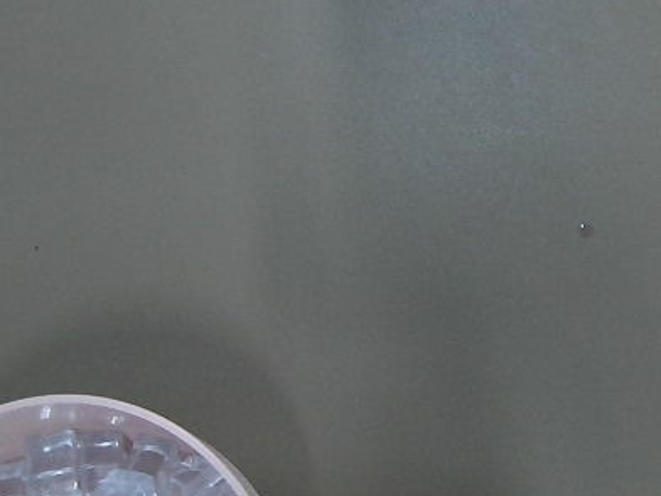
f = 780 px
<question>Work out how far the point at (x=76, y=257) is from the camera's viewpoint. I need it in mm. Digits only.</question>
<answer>450</answer>
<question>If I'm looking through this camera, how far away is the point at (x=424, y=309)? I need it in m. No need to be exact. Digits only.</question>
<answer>0.40</answer>
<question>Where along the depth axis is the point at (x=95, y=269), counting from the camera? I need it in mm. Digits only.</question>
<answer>445</answer>
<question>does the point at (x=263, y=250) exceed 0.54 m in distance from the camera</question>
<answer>No</answer>
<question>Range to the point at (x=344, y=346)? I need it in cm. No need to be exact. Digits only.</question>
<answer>41</answer>
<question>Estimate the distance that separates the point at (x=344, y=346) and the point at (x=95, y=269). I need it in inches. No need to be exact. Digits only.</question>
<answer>6</answer>
